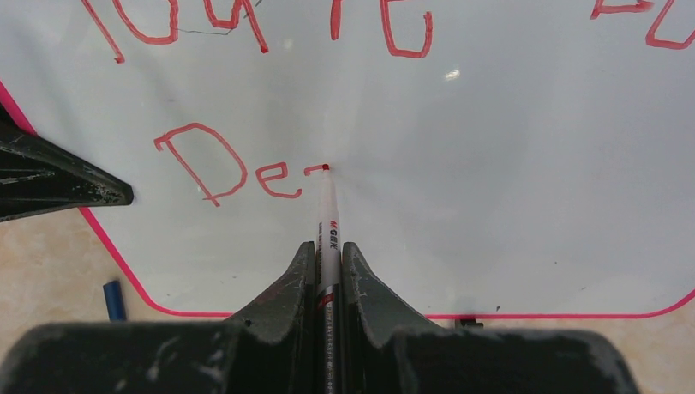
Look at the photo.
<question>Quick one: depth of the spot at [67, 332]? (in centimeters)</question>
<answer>3.2 cm.</answer>
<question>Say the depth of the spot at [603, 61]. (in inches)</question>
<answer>6.0 in.</answer>
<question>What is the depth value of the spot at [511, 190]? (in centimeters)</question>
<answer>20.3 cm.</answer>
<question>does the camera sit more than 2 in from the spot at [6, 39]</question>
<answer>Yep.</answer>
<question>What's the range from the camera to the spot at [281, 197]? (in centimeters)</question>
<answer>20.6 cm.</answer>
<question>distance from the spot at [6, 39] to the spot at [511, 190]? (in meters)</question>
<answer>0.240 m.</answer>
